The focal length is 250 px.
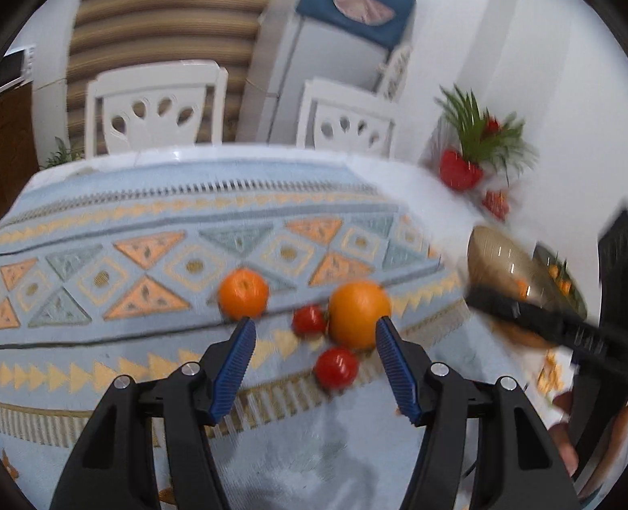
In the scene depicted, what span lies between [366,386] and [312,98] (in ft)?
2.12

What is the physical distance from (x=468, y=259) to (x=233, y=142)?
1676 mm

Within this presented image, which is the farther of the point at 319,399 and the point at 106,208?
the point at 106,208

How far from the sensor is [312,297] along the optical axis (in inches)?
9.57

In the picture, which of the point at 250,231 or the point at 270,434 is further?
the point at 250,231

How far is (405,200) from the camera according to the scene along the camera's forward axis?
503 mm

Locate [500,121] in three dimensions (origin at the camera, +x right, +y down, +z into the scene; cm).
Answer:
(65.2, -47.2, 59.7)

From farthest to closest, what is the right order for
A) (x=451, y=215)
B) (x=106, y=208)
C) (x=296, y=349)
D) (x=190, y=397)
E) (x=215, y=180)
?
(x=451, y=215), (x=215, y=180), (x=106, y=208), (x=296, y=349), (x=190, y=397)

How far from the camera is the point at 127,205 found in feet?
0.79

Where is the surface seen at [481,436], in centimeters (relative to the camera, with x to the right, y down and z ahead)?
(5.5, 5.9, 5.1)

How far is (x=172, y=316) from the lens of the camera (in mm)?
182

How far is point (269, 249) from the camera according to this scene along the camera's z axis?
0.27 metres

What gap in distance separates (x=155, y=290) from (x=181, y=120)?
52.8 centimetres

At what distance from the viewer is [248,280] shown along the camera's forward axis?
0.20 meters

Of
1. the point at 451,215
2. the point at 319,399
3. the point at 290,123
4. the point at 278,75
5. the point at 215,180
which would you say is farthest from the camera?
the point at 290,123

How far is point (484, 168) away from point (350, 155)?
0.53 metres

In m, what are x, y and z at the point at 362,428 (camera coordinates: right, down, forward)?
(0.039, 0.137, 0.160)

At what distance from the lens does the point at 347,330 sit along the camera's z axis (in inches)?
7.40

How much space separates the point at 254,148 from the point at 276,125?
26.17 inches

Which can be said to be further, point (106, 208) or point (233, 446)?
point (106, 208)

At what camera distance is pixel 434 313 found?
0.27 metres

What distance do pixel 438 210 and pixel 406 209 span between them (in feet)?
0.52

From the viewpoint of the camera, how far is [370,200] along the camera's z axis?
40.6 centimetres
